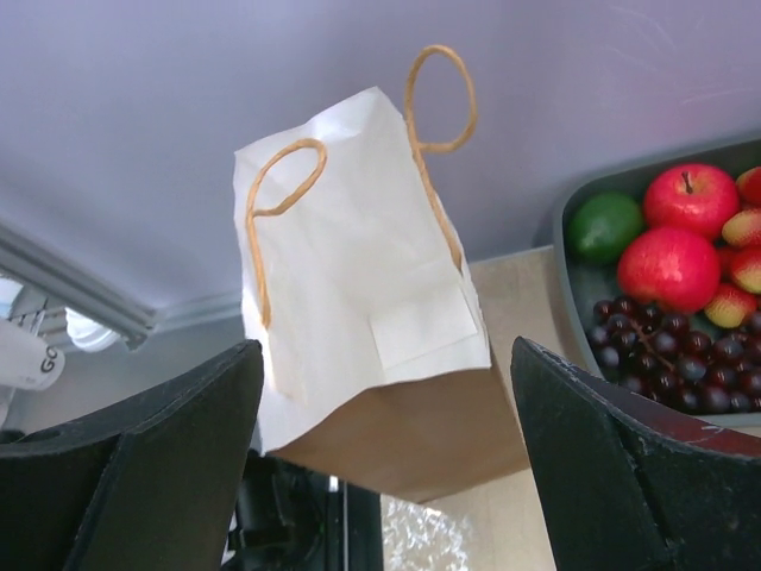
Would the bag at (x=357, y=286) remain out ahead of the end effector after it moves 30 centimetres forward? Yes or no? no
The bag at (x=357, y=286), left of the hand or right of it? left
